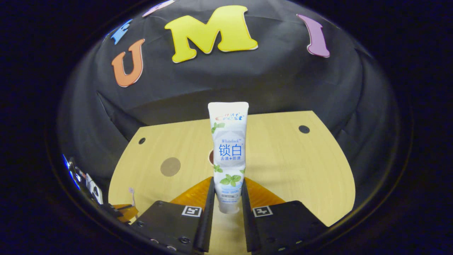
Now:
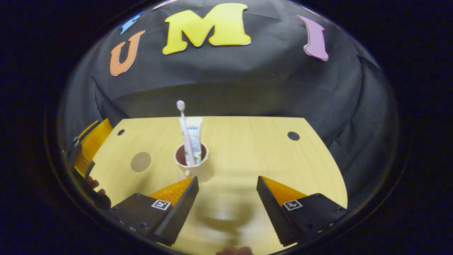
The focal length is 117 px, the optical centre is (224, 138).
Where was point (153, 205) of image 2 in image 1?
on the gripper
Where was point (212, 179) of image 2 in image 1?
hidden
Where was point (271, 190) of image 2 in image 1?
on the gripper
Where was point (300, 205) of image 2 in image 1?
on the gripper
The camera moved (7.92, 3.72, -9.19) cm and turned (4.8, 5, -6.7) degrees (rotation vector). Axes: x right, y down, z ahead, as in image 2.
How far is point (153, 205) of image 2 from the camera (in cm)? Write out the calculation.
Match in image 1: it moves with the camera, so can't triangulate
Depth by eye ≈ 6.4 cm
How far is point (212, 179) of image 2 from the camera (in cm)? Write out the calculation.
Match in image 1: hidden, so can't triangulate
Depth by eye ≈ 28.7 cm
